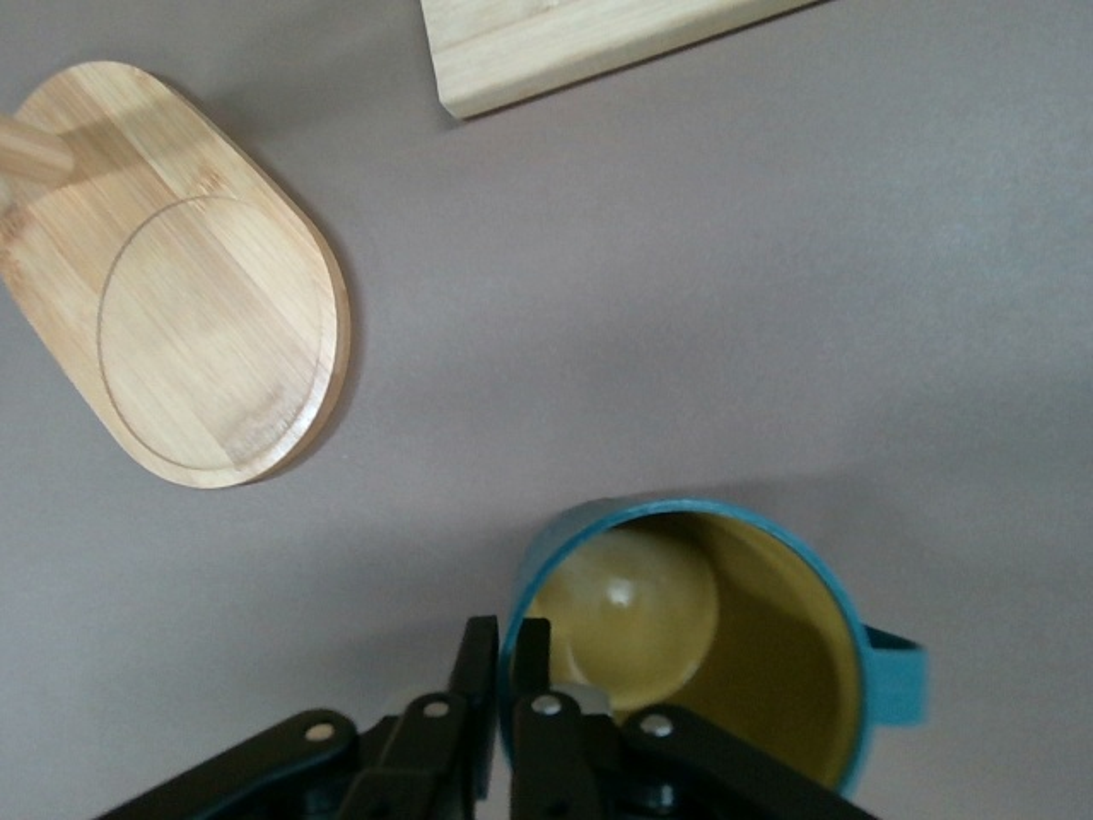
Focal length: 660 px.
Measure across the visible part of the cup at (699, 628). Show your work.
Physical size: about 10.1 cm
Endpoints: (516, 586), (924, 680)
Size in pixels = sqrt((924 - 516)^2 + (680 - 586)^2) = 419 px
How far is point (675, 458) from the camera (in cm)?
24.0
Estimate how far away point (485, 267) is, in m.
0.26
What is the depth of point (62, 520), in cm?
31.3
